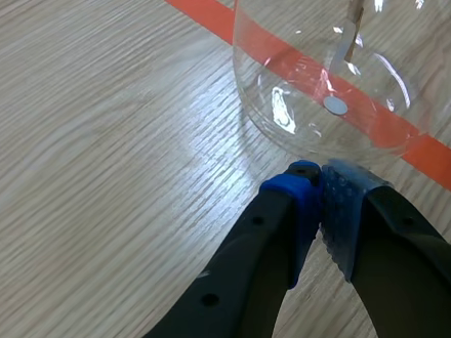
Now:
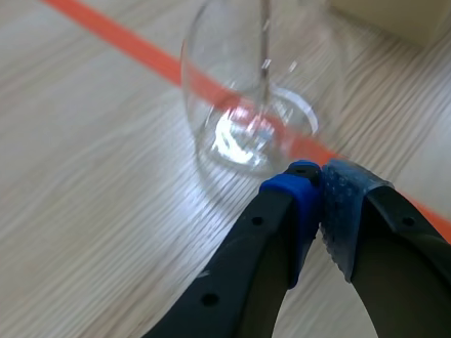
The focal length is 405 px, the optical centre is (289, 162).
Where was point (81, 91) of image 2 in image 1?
[82, 33]
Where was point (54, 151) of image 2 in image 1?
[42, 113]
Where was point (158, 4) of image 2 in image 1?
out of view
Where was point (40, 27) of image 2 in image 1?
out of view
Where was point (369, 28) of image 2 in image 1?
out of view
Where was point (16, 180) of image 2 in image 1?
out of view
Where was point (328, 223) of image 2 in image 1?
on the gripper
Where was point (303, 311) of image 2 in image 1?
out of view
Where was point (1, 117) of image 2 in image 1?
out of view
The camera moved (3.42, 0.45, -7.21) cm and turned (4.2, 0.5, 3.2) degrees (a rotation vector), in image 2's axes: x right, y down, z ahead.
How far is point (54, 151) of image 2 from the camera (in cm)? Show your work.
In image 1: (42, 113)
Lens distortion: small
Without the rotation = (42, 113) rotated by (-4.2, -0.5, -3.2) degrees = (37, 157)
Parallax in x = 37 - 54 = -17 px
Pixels from centre = 37 - 289 = -252 px
Depth = (focal length * move right - pixels from centre * move ahead) / parallax = (405 * 3.42 - (-252) * (-7.21)) / (-17) = (1385.1 - 1816.92) / (-17) = -431.82 / (-17) = 25.4 cm
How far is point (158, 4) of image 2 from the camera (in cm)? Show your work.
In image 1: out of view, so can't triangulate
Depth: about 34.1 cm
